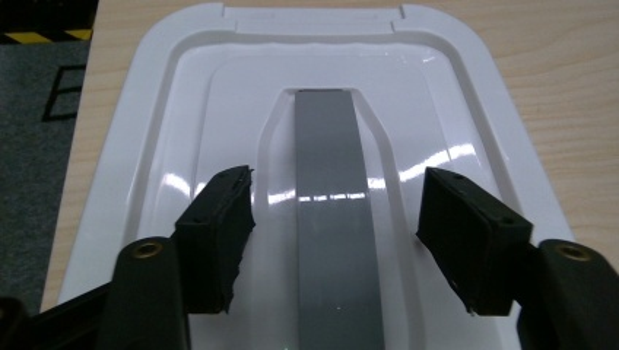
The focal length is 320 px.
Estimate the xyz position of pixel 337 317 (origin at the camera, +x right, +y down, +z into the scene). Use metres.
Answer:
(0.008, 0.042, 0.093)

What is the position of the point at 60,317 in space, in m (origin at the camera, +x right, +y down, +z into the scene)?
(-0.047, 0.027, 0.060)

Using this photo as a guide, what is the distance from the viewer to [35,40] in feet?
3.400

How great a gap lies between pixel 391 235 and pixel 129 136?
11.2cm

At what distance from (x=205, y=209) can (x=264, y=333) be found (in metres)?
0.056

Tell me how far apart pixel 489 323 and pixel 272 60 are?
0.457 ft

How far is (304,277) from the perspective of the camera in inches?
3.82

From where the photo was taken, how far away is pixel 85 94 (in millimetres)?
146

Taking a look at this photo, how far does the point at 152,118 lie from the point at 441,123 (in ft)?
0.411

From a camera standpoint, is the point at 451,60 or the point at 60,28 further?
the point at 60,28

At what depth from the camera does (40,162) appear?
845mm

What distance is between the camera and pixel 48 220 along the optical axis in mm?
776

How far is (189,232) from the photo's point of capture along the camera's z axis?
0.067 meters

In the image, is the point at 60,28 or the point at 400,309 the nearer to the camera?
the point at 400,309

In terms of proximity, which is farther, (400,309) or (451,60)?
(451,60)

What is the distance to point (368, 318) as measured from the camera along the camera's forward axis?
93 mm

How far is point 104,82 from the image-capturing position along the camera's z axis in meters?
0.150

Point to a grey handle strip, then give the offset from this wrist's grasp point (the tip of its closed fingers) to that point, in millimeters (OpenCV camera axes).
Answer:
(329, 131), offset (-2, -25, 12)
